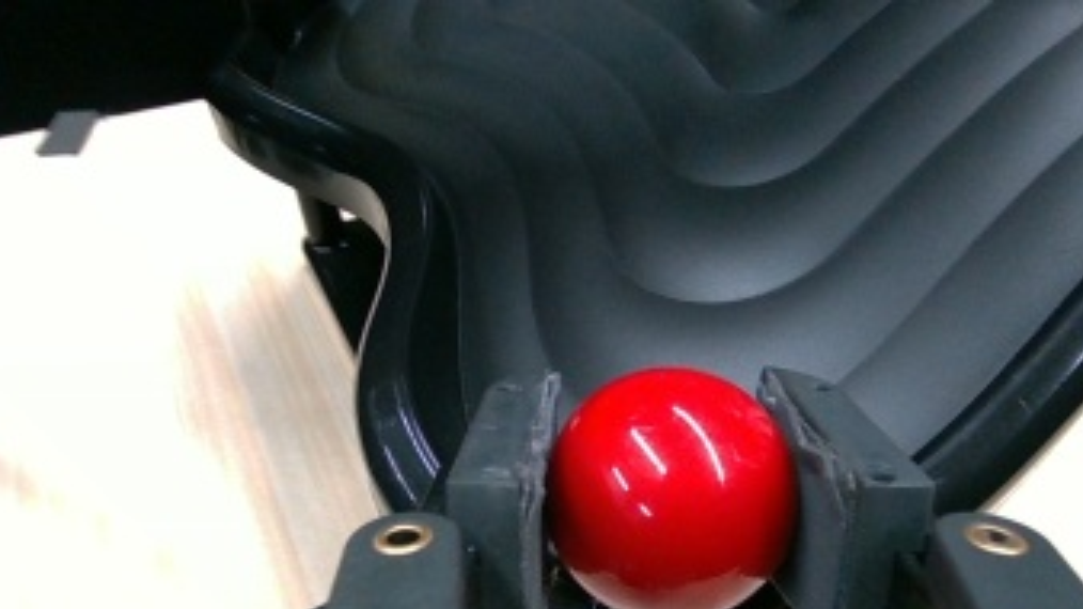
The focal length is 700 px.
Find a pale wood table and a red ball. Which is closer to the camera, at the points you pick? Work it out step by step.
Pale wood table: pixel (123, 370), depth ≈ 27.6 cm
Red ball: pixel (674, 488), depth ≈ 8.1 cm
Comparison: 8.1 < 27.6
Closer to the camera: red ball
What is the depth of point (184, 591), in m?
0.218
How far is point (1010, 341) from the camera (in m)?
0.129
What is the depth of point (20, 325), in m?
0.290
